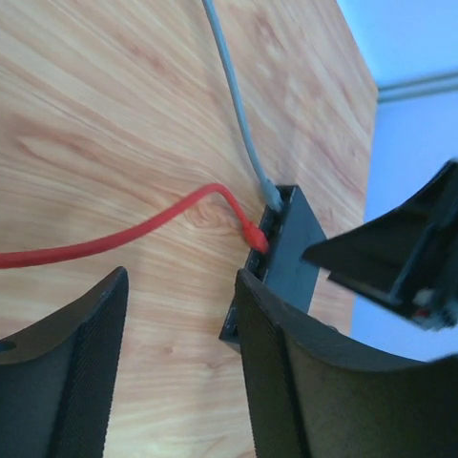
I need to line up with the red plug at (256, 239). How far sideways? My estimate is 6.2 cm right.
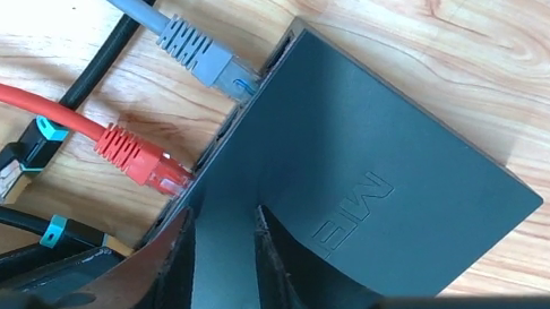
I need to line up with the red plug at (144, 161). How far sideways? My estimate is 2.8 cm left.
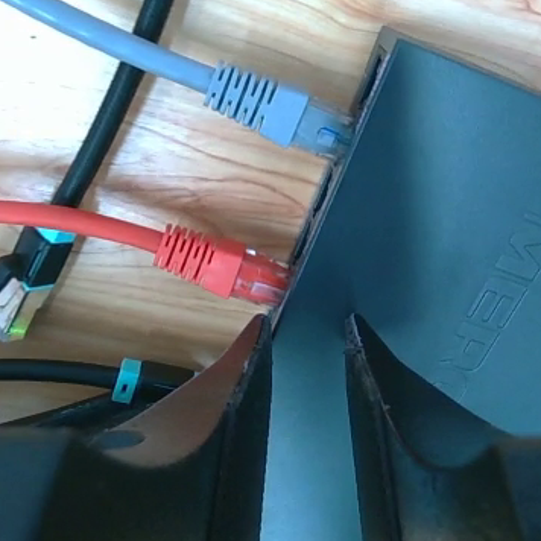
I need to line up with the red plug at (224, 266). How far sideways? My estimate is 2.2 cm left.
